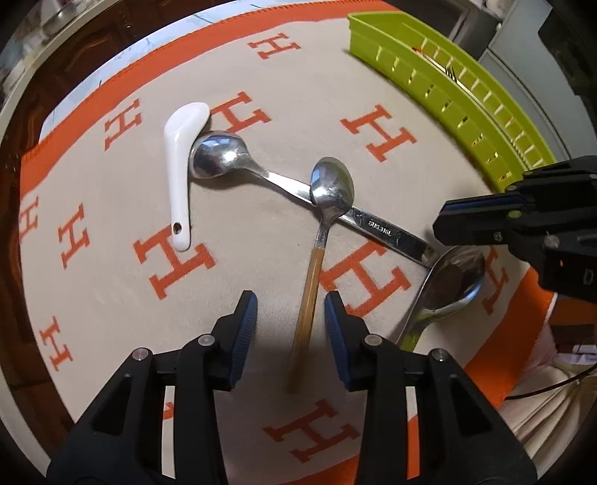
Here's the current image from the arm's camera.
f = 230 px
I'm checking: the spot at (x=382, y=245) further than 170 mm from the camera?

no

Is the spot at (x=122, y=347) nearer to the camera than the spot at (x=431, y=124), or the other way round?

spot at (x=122, y=347)

Calculate the distance from the spot at (x=432, y=275) to the spot at (x=382, y=245). I need it in mm. Digits only.

41

What distance separates the spot at (x=121, y=354) from the camera, in mm? Digits only.

113

How far is the spot at (x=281, y=282) from where the picture was taken, in mm? Digits only.

130

